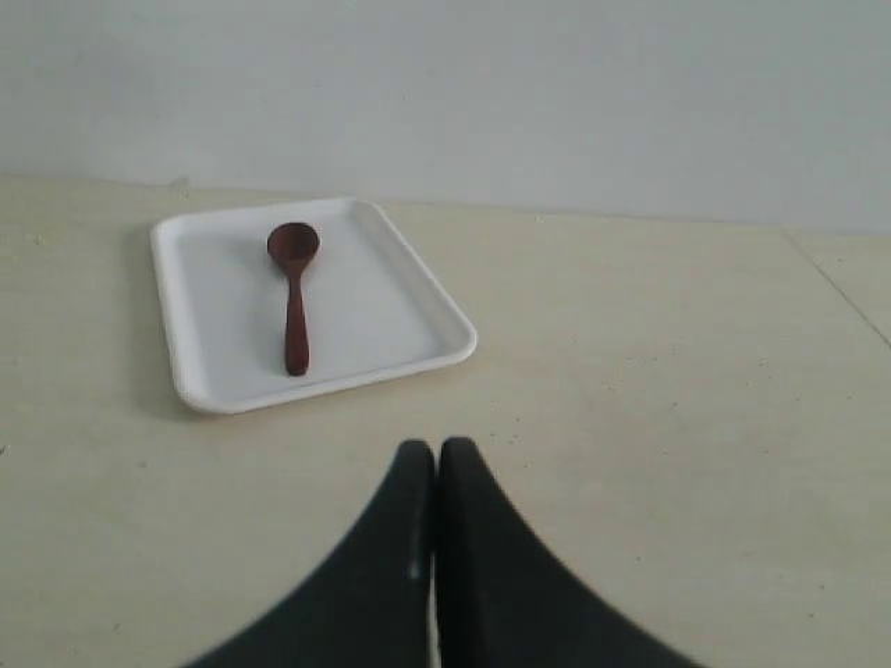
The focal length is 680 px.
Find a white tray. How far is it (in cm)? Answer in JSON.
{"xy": [382, 319], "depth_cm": 50.5}
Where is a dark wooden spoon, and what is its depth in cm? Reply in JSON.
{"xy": [293, 244], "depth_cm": 56.4}
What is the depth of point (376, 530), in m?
0.085
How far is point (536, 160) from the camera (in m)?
0.656
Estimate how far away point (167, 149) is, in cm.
64.7
